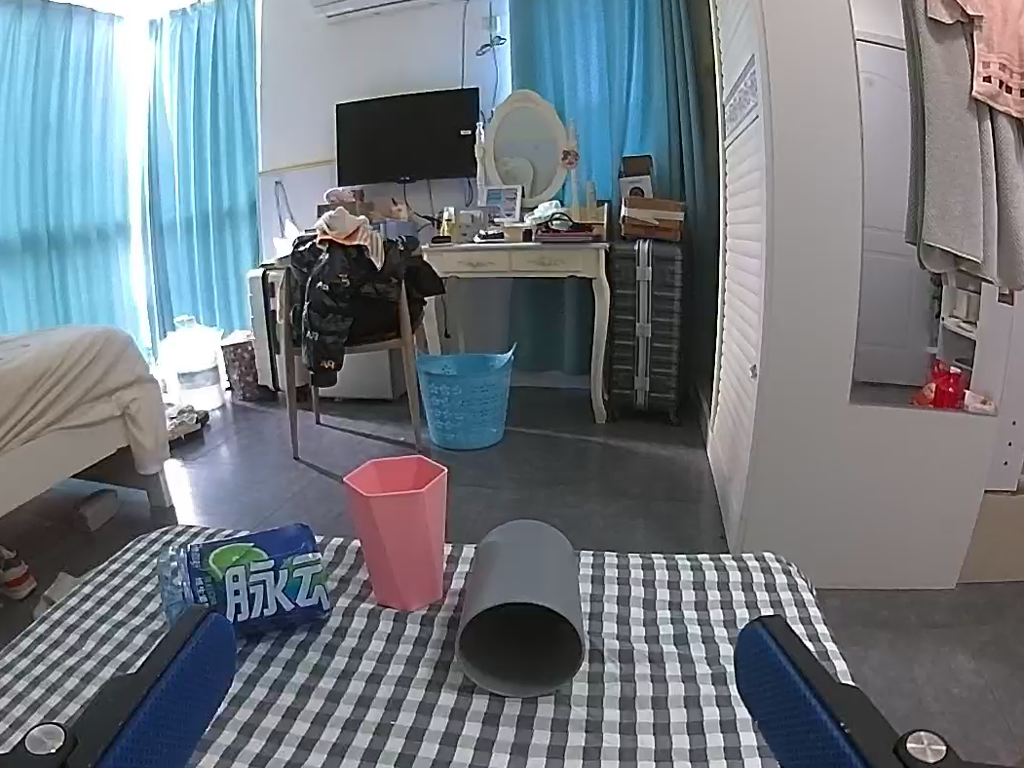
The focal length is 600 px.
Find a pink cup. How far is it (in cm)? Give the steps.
Pixel: (409, 570)
Opposite edges: (396, 457), (396, 608)
Span in the image = 608 - 457 = 151 px
Physical span ~ 10.8 cm
Depth = focal length * physical span / span in the image = 600 * 10.8 / 151 = 42.9 cm
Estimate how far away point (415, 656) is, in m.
0.364
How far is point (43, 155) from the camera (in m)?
2.349
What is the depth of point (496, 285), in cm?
267.3
